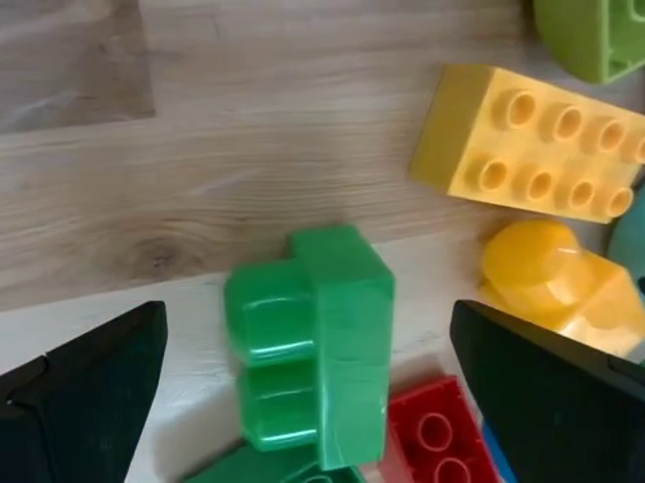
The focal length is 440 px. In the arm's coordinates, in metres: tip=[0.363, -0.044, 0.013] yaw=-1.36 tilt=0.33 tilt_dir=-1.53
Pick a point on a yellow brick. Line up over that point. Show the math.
Yellow brick: at (532, 148)
Where the gripper would land: (317, 321)
Error right in the picture ≈ 0.061 m
Error up in the picture ≈ 0.039 m
Picture right, in the arm's axes = (cos(yaw), sin(yaw)) = (cos(-1.36), sin(-1.36)) = (0.209, -0.978)
Picture up, in the arm's axes = (-sin(yaw), cos(yaw)) = (0.978, 0.209)
Move = error right × picture right + error up × picture up = 0.061 × (0.209, -0.978) + 0.039 × (0.978, 0.209) = (0.051, -0.052) m
Goal = tip + move = (0.363, -0.044) + (0.051, -0.052) = (0.414, -0.096) m
Distance to move = √(0.051² + (-0.052)²) = 0.073 m
Already lined up (within 0.02 m)? 0.073 ≥ 0.02, so no
